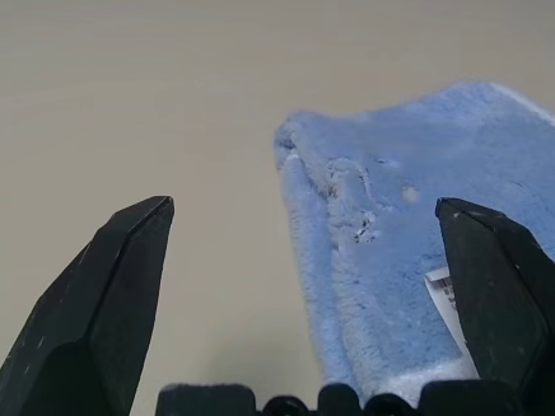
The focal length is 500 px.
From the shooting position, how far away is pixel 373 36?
45.0 cm

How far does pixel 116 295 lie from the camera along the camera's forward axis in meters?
0.091

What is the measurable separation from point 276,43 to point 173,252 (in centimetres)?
29.0

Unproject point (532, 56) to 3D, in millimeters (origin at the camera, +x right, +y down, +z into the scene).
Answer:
(194, -115, 385)

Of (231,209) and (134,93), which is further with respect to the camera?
(134,93)

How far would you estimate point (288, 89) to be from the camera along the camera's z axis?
35.6 cm

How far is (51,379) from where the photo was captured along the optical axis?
0.251 feet

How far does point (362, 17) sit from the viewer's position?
0.507m

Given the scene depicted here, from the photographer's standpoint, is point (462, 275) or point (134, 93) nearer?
point (462, 275)

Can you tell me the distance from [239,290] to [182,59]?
292mm

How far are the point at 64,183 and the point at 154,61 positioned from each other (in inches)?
7.75

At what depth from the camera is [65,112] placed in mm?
345

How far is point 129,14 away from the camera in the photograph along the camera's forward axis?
1.890ft

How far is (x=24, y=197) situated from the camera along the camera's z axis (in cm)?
25.6

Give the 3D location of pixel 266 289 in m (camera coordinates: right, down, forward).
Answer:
(-0.004, 0.031, 0.195)

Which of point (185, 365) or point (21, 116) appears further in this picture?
point (21, 116)

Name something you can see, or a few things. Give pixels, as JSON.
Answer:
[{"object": "small folded blue cloth", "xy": [404, 167]}]

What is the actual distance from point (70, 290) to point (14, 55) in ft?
1.535
